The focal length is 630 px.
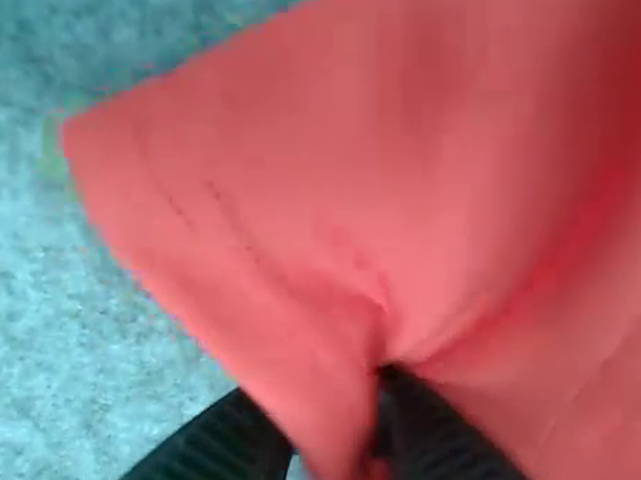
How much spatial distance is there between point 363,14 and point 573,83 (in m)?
0.03

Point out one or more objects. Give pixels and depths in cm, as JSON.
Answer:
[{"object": "red shirt", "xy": [578, 186], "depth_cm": 9.8}]

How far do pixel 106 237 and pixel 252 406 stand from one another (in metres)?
0.04

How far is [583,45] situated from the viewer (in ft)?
0.29

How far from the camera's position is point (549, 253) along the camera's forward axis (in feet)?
0.34

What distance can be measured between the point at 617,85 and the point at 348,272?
0.165 feet

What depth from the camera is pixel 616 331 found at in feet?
0.35

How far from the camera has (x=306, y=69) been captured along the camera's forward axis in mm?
92

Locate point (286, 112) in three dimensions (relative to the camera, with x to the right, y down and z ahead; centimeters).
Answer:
(-0.5, -1.9, 9.5)

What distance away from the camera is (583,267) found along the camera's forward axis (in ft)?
0.34

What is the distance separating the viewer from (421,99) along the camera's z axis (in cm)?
9.3

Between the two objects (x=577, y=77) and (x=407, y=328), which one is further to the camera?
(x=407, y=328)

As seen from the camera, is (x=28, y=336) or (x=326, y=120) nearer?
(x=326, y=120)

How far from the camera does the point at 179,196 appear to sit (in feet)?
0.33

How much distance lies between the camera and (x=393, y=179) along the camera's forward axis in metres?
0.10

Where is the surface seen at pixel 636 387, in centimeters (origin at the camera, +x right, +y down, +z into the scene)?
(5.9, 2.7, 11.3)

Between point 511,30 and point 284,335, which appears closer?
point 511,30

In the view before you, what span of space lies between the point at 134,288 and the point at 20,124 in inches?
1.23
